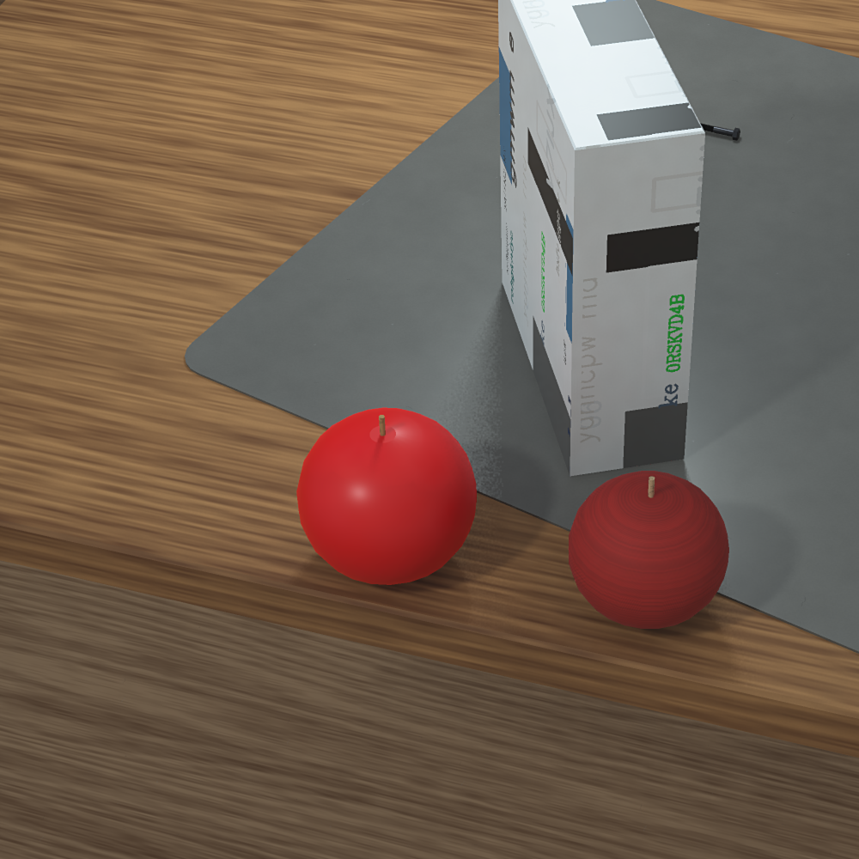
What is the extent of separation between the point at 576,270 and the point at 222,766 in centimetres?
125.7

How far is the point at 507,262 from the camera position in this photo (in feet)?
3.49

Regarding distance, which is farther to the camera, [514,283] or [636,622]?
[514,283]

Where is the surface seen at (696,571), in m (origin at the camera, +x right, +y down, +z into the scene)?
(0.113, 0.060, 0.860)

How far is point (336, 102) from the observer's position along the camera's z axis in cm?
123.3

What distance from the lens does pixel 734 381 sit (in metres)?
1.02

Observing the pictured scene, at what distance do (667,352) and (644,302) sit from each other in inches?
1.31

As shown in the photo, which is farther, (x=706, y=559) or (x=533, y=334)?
(x=533, y=334)

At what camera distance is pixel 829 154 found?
1.17 metres

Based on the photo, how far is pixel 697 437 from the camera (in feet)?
3.25

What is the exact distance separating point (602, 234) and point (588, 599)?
0.520 ft

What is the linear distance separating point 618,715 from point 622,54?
4.159 feet

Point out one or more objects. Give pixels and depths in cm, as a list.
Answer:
- bolt (722, 130): 118.5 cm

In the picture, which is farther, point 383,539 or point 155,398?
point 155,398

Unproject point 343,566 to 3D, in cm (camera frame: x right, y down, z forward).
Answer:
(-3.8, 6.0, 89.7)

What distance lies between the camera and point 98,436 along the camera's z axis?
1.01 m

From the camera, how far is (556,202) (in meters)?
0.91

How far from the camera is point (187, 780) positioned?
6.683ft
